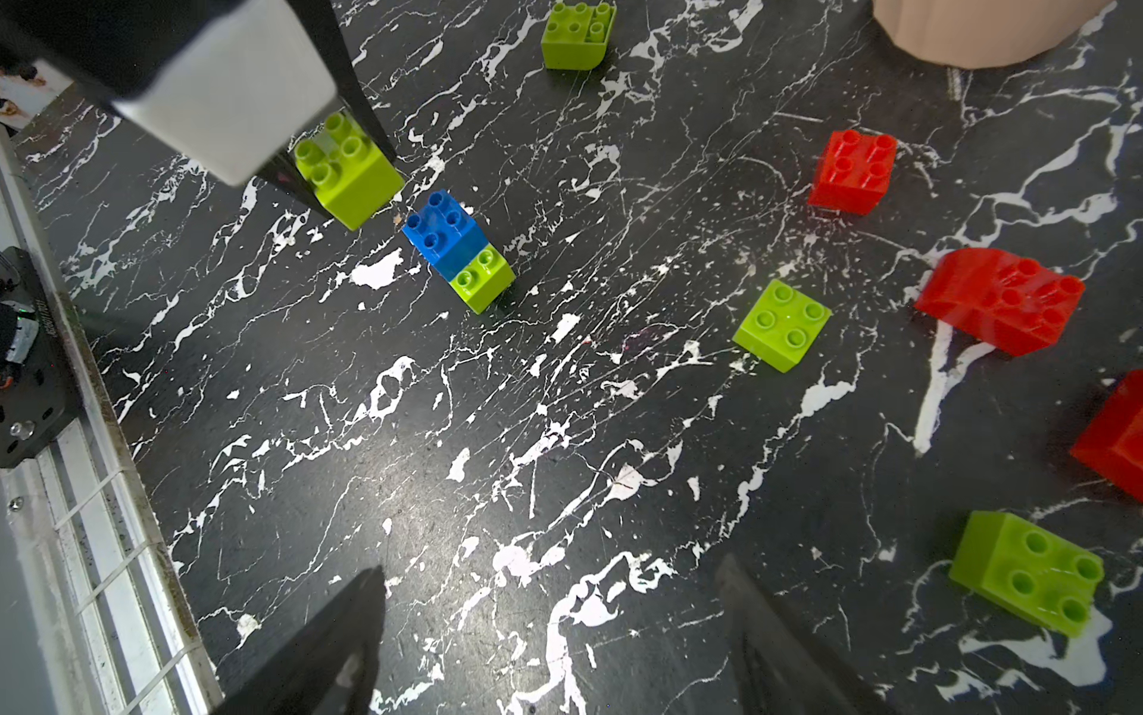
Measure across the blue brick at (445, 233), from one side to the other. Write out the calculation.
Physical size ≈ 3.1 cm
Edges: (423, 255), (466, 213)
Size in pixels = √((466 − 423)² + (255 − 213)²) = 60 px
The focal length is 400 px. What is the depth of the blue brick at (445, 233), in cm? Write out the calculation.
Depth = focal length × physical size ÷ size in pixels = 400 × 3.1 ÷ 60 = 20.7 cm
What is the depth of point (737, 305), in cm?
22.8
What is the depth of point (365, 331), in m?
0.273
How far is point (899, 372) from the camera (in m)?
0.203
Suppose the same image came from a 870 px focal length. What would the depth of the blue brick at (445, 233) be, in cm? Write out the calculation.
Depth = focal length × physical size ÷ size in pixels = 870 × 3.1 ÷ 60 = 45.0 cm
